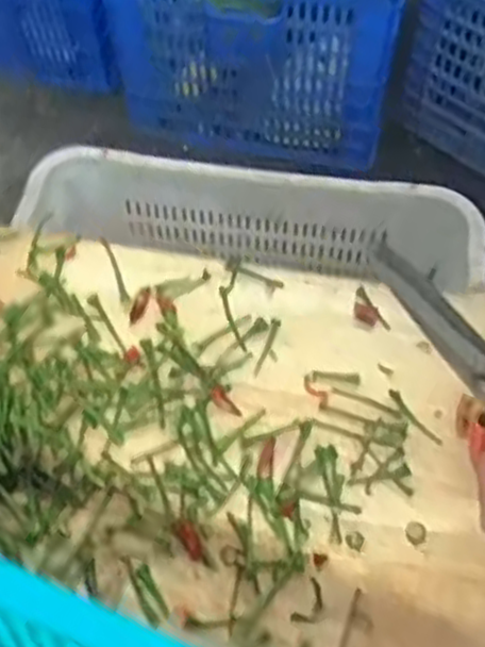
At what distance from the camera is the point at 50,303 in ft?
1.525

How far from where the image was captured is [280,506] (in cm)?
41.4

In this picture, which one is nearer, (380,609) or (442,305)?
(442,305)

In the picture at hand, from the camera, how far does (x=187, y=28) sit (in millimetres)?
1215

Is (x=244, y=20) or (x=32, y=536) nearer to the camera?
(x=32, y=536)

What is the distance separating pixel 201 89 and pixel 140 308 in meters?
0.975

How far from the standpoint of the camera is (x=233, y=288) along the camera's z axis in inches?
18.48

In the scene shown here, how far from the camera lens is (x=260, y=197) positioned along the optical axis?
1.105 metres

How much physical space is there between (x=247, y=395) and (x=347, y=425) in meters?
0.054

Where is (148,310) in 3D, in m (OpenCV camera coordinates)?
(-0.054, -0.008, 0.465)

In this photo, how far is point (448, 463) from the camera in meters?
0.421

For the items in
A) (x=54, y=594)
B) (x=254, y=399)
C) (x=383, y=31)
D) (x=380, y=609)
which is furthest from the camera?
(x=383, y=31)

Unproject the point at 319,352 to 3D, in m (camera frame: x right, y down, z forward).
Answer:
(0.042, 0.015, 0.447)

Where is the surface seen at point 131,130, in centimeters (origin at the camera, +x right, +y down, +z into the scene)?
(-22.1, -38.4, 156.4)

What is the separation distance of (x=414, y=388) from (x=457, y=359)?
0.120 meters

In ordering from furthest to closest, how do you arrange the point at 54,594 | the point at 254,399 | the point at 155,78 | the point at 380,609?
the point at 155,78 → the point at 254,399 → the point at 380,609 → the point at 54,594

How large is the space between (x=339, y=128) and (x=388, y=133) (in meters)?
0.106

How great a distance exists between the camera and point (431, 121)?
4.551ft

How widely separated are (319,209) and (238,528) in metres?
0.759

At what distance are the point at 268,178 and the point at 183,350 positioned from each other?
661 mm

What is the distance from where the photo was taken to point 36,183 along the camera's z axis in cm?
111.8

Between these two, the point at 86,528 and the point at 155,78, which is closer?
the point at 86,528

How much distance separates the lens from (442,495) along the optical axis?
41.5cm
